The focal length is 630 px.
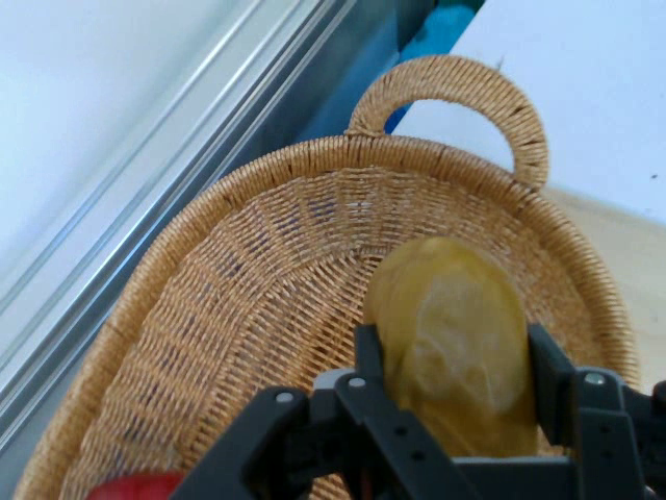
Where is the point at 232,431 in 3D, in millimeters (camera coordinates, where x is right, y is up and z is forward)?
(-19, -34, 119)

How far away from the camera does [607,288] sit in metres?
0.31

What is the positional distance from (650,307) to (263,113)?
32.5cm

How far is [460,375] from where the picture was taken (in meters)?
0.16

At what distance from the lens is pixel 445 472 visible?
9.7 cm

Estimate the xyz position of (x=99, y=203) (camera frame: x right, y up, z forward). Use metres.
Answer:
(-0.178, 0.035, 0.481)

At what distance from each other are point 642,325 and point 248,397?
0.24m

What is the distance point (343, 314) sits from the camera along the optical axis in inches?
15.53

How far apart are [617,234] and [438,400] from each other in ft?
0.99

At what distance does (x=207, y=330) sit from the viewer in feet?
1.27

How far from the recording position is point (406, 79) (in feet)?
1.06

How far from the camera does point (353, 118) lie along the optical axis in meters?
0.35

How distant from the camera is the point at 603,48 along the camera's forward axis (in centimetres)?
47.7

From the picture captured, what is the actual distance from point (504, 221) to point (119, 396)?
0.24m

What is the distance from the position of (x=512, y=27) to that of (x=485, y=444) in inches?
16.51

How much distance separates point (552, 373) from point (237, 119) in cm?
40.1

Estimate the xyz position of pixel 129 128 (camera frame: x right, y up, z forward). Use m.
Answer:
(-0.164, 0.097, 0.510)

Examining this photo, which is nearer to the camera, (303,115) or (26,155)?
(26,155)

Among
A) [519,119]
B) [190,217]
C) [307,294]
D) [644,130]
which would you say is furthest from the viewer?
[644,130]

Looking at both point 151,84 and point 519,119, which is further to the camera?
point 151,84

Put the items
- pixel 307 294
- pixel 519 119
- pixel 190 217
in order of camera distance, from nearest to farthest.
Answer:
pixel 519 119
pixel 190 217
pixel 307 294

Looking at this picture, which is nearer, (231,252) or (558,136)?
(231,252)

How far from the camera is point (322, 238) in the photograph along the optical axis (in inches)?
15.89
